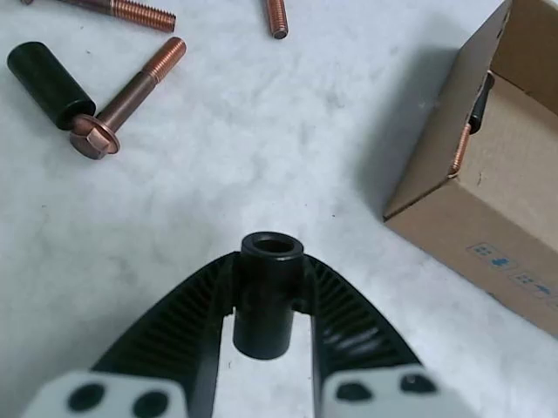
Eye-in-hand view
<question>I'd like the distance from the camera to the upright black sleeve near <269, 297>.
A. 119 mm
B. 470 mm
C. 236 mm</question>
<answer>A</answer>
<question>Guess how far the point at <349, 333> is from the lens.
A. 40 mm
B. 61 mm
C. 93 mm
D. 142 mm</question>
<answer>C</answer>
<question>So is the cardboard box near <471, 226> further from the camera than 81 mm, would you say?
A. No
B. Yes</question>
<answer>B</answer>
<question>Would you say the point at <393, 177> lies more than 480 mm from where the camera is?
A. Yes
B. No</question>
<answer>B</answer>
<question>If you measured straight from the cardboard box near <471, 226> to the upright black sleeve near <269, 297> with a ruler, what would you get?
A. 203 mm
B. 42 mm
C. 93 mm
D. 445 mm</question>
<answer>C</answer>
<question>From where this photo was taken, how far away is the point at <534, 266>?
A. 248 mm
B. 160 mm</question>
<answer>B</answer>
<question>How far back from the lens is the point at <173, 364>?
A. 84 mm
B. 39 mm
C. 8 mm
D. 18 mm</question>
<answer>A</answer>
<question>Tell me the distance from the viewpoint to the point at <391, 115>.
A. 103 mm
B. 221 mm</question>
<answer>B</answer>
